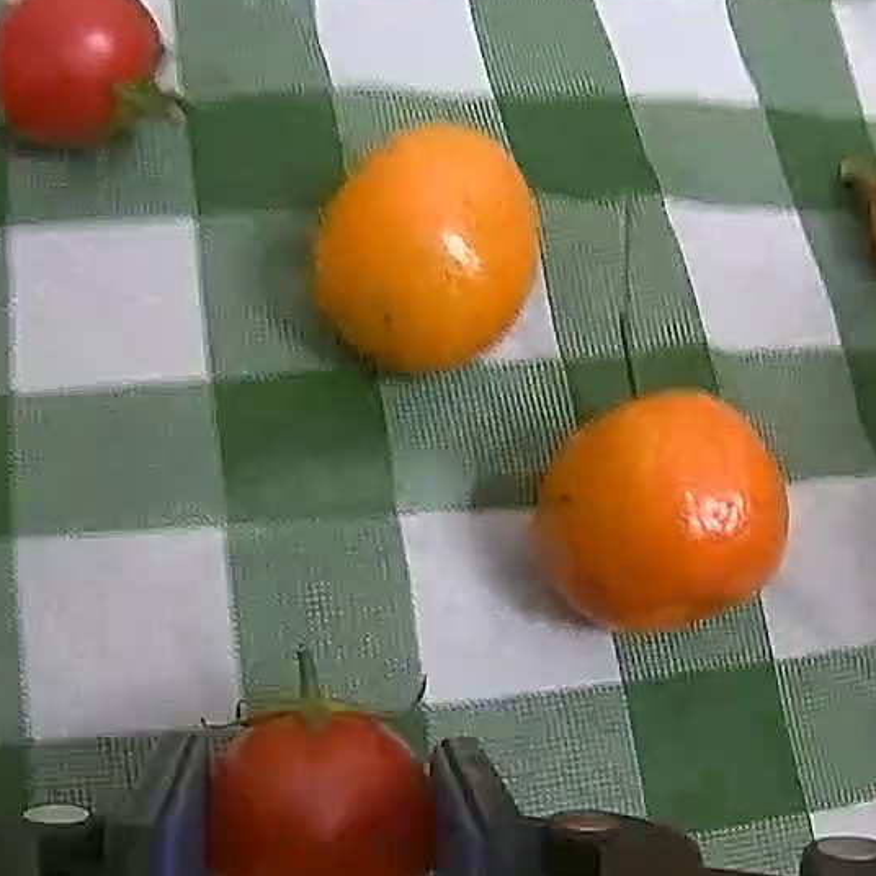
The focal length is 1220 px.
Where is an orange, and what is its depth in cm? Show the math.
Location: (662, 523)
Edge pixels: (544, 572), (772, 458)
Apparent size = √((772 − 544)² + (572 − 458)²) = 255 px
Actual size ≈ 3.8 cm
Depth = focal length × actual size / apparent size = 1220 × 3.8 / 255 = 18.2 cm
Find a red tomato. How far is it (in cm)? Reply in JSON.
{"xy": [72, 53], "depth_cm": 19.8}
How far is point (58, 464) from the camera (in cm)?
19.1
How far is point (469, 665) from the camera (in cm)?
18.6
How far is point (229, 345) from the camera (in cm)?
20.2
